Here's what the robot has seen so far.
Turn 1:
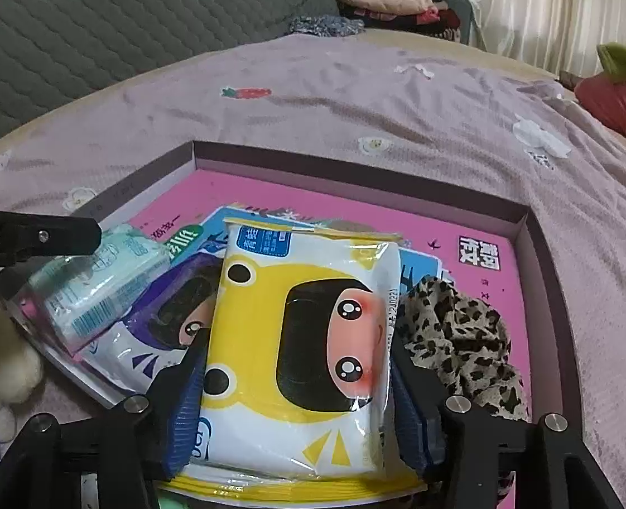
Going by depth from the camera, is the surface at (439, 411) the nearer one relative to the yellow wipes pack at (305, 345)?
yes
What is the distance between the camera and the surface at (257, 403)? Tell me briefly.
That's 9.3cm.
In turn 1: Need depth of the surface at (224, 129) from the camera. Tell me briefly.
37.3cm.
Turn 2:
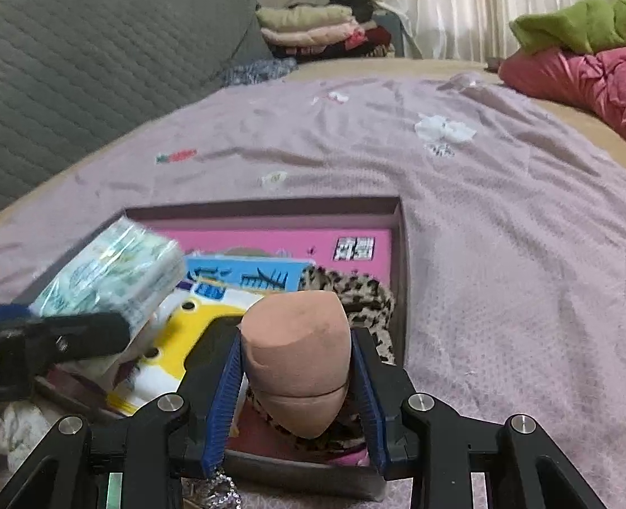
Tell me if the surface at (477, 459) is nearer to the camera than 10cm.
yes
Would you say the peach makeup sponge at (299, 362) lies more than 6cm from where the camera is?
yes
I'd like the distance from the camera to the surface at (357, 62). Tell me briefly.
Roughly 137.0cm from the viewpoint.
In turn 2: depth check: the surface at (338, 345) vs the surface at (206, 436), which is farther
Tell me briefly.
The surface at (338, 345) is the more distant one.
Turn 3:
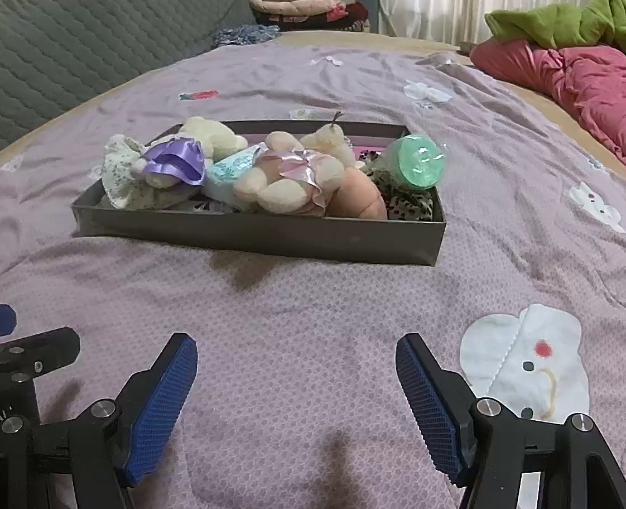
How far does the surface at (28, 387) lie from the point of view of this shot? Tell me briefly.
It's roughly 7.7cm from the lens.
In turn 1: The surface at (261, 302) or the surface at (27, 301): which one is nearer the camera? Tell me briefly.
The surface at (261, 302) is closer to the camera.
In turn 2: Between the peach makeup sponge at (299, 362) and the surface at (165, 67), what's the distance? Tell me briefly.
Looks like 117.2cm.
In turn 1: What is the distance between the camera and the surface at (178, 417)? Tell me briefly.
Close to 7.3cm.
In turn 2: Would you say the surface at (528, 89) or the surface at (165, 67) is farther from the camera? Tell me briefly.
The surface at (165, 67) is farther.
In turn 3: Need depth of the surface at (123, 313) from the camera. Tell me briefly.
20.8cm.
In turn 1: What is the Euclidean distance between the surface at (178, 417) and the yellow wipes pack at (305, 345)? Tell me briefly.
Roughly 4.6cm.
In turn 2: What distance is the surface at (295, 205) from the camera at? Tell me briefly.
The camera is 30.7cm from the surface at (295, 205).
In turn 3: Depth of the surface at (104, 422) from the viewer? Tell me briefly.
It's 6.2cm away.
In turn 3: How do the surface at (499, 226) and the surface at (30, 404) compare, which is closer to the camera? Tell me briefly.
It's the surface at (30, 404).
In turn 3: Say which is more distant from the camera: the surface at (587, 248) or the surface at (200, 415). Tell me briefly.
The farther one is the surface at (587, 248).
